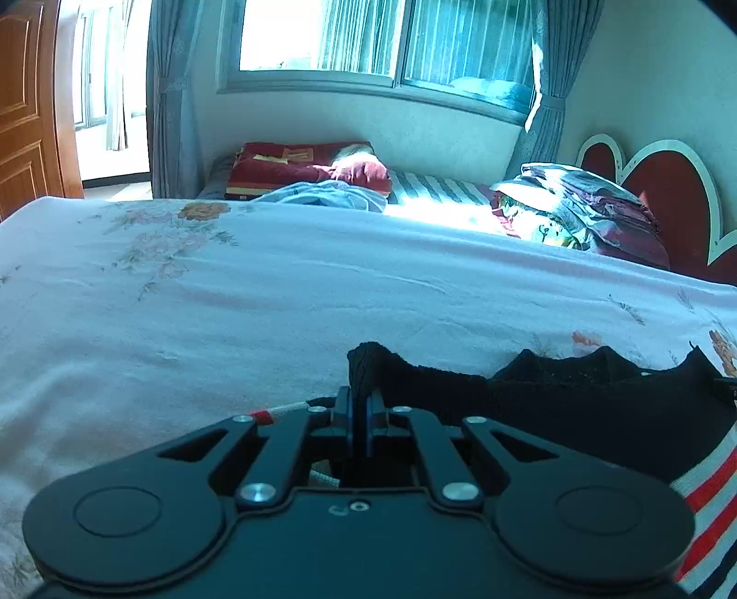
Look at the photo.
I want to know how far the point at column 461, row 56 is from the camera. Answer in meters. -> Its depth is about 1.421 meters.
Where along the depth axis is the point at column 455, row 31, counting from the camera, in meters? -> About 1.322 meters from the camera.
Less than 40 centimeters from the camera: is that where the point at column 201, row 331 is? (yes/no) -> Yes.
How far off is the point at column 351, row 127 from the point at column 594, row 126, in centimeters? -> The distance is about 143.0 centimeters.
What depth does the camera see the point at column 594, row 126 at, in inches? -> That's 56.9 inches.
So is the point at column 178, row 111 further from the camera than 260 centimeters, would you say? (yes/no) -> No.
